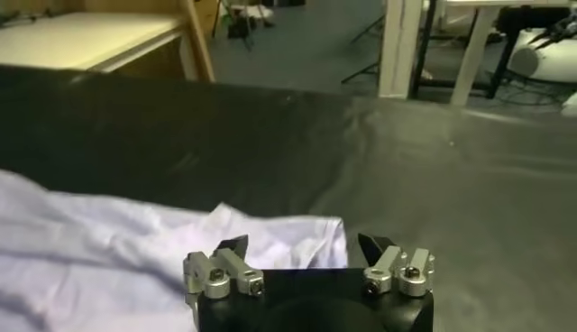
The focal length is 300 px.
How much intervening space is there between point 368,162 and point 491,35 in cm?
333.3

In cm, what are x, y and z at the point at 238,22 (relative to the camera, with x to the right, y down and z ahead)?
(-62.9, -182.4, 361.8)

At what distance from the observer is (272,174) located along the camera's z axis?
1.314 ft

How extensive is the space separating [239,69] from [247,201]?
268.3cm

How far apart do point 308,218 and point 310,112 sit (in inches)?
9.74

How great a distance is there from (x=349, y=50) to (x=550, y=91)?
167.1cm

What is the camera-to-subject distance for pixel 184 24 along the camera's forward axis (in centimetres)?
118.7

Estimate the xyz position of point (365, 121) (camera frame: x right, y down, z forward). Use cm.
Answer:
(12.3, -8.1, 48.1)

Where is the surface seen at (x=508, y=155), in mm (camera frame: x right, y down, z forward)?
(294, -21, 395)

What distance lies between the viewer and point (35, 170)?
1.466ft

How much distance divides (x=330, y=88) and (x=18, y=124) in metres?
2.054

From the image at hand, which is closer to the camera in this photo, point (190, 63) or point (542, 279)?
point (542, 279)

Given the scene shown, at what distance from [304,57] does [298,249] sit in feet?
9.421

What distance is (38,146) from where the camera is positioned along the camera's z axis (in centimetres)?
49.8

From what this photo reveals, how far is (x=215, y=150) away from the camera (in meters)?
0.453

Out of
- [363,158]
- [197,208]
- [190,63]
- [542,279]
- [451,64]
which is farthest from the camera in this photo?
[451,64]

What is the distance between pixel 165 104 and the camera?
1.906 ft

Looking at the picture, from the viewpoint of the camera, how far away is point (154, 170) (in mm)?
426

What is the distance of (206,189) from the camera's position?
38.8 cm

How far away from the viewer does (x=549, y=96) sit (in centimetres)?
201.3

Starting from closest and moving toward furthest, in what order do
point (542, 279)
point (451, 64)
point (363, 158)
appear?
point (542, 279), point (363, 158), point (451, 64)

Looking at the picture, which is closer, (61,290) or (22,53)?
(61,290)

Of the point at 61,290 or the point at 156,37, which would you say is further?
the point at 156,37
